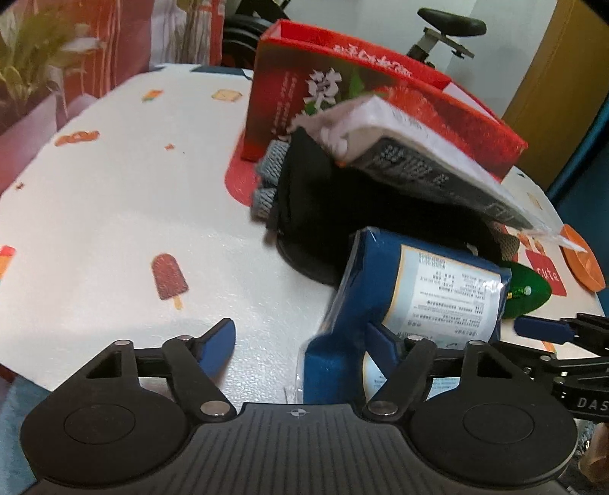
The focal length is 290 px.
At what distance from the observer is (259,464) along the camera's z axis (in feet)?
0.14

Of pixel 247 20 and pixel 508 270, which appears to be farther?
pixel 247 20

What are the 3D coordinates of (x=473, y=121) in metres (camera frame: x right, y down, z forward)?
(0.169, -0.130, 0.215)

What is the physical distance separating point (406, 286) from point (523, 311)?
158mm

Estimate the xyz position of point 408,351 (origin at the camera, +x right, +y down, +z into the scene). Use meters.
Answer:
(0.041, 0.036, 0.096)

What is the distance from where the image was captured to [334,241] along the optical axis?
0.654 feet

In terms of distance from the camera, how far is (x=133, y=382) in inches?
2.41

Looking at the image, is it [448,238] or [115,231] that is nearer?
[115,231]

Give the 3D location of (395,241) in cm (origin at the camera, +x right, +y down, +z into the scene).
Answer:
(5.4, -0.8, 15.5)

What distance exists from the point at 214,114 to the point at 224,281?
9.61 inches

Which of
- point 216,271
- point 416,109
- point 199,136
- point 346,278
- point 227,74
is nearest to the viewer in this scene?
point 346,278

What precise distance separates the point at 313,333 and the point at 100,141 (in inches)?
11.74

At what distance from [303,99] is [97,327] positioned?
0.760 ft

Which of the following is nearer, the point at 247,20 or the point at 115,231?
the point at 115,231

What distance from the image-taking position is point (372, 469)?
3.9 cm

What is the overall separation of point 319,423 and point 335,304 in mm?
115

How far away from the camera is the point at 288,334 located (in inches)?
6.71

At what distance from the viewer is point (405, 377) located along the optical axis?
7.1 cm

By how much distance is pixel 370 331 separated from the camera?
0.13 metres

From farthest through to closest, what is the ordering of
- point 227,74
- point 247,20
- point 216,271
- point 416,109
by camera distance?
point 247,20 > point 227,74 > point 416,109 > point 216,271

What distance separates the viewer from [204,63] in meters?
0.60

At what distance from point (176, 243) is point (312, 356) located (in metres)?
0.12

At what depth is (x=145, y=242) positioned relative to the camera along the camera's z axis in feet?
0.60
